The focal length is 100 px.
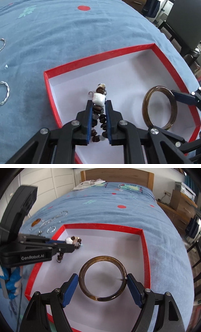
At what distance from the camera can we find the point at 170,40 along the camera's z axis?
3.513ft

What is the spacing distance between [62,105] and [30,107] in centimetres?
4.6

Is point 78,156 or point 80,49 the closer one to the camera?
point 78,156

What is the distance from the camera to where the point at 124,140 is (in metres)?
0.067

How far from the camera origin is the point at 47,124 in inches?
4.13

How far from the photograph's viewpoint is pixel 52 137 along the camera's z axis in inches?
2.56

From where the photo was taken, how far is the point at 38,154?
44mm

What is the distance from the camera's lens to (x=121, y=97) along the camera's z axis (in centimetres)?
14.8

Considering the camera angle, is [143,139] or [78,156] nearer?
[143,139]

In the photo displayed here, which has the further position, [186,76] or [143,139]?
[186,76]

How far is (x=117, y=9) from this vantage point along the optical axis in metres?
0.318

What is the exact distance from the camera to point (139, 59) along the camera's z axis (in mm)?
189

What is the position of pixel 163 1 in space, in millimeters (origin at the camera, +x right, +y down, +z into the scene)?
(1029, -1269, 1017)

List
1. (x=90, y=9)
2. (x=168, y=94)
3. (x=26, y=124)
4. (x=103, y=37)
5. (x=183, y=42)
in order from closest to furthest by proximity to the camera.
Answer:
(x=26, y=124)
(x=168, y=94)
(x=103, y=37)
(x=90, y=9)
(x=183, y=42)

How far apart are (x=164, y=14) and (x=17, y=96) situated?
1923 mm

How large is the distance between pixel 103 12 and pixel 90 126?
0.320 meters

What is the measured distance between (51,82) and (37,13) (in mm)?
253

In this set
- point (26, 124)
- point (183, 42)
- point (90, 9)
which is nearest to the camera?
point (26, 124)

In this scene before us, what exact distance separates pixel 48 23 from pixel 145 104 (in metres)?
0.260

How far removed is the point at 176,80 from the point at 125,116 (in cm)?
12.5

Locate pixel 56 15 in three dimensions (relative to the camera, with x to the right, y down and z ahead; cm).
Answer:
(-12.0, -17.9, 22.0)

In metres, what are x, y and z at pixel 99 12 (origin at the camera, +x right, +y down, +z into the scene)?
(-0.003, -0.217, 0.269)

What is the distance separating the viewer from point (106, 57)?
0.490 feet
